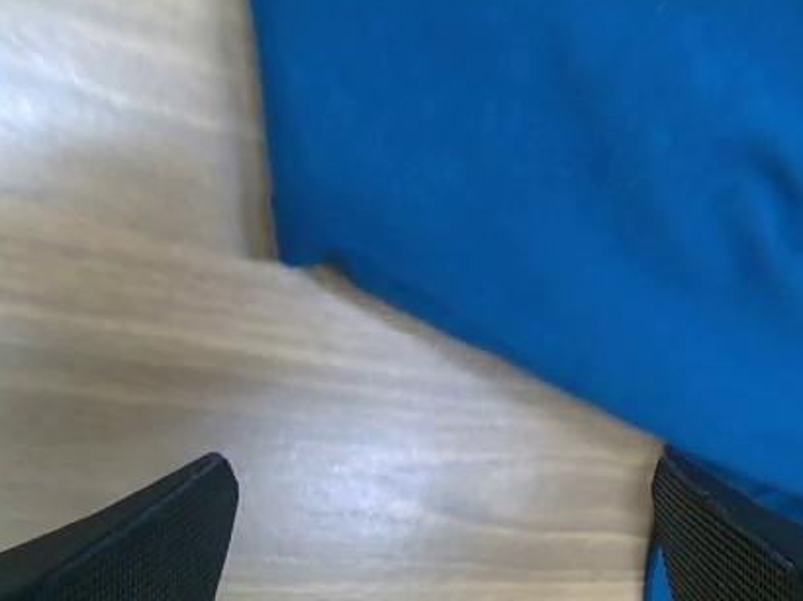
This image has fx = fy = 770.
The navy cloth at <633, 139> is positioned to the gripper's right.
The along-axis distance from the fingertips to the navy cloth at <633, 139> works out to 113 mm.
